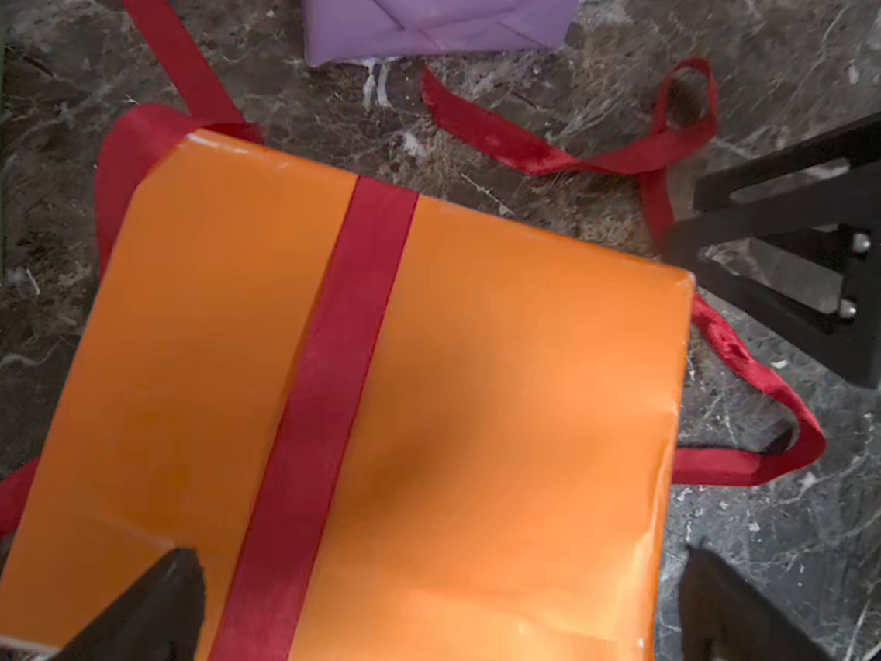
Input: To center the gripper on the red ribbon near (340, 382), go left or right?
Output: That's left.
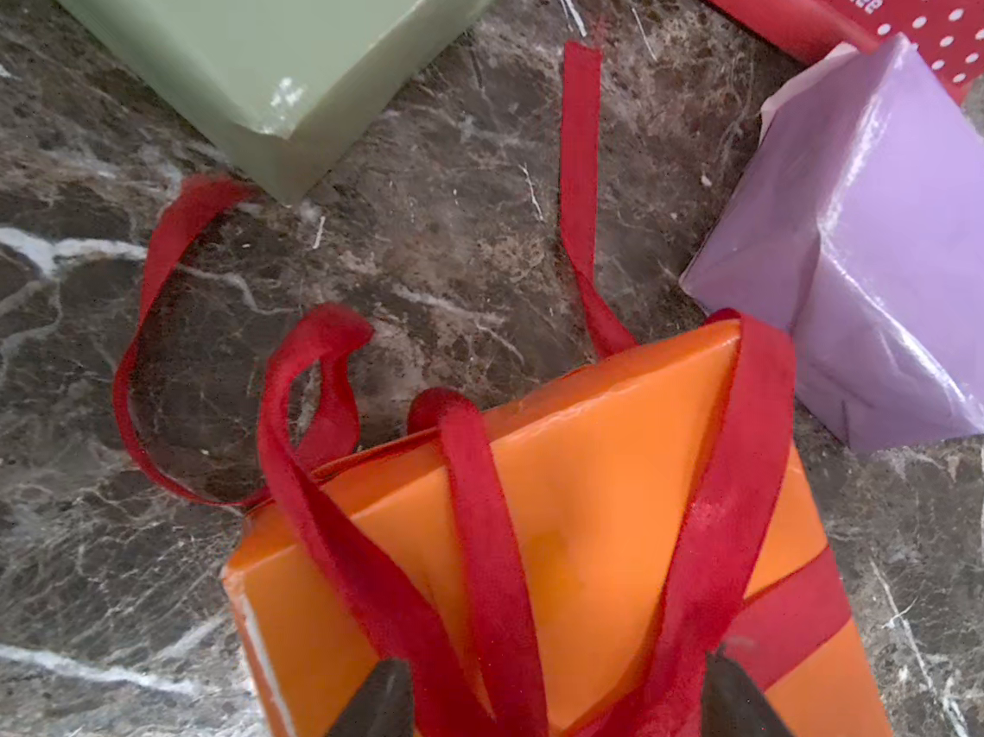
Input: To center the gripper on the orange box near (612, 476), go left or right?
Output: That's right.
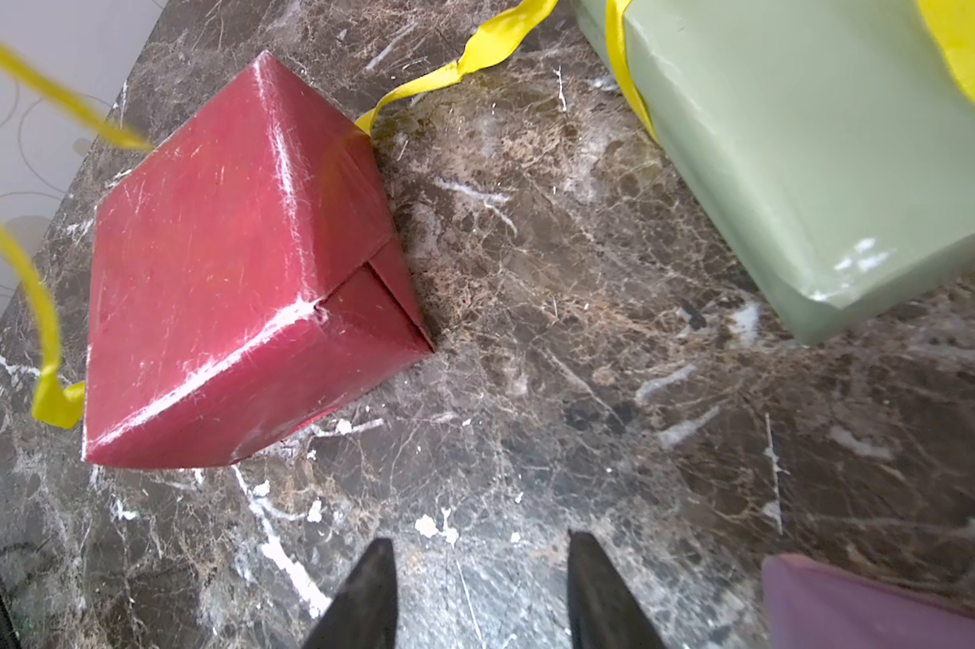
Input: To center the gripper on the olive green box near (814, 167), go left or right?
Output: That's right.
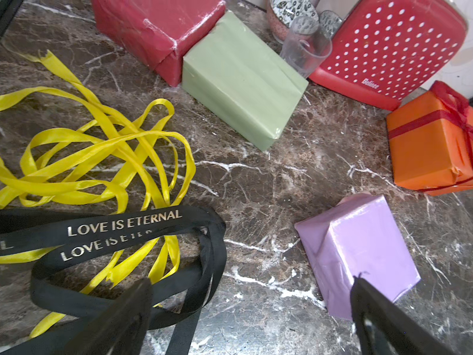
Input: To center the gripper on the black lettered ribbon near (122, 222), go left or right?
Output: That's left.
